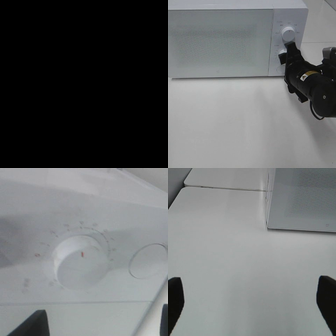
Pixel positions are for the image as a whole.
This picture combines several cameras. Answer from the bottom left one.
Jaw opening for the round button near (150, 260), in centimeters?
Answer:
3.6 centimeters
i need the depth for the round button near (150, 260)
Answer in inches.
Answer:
7.3 inches
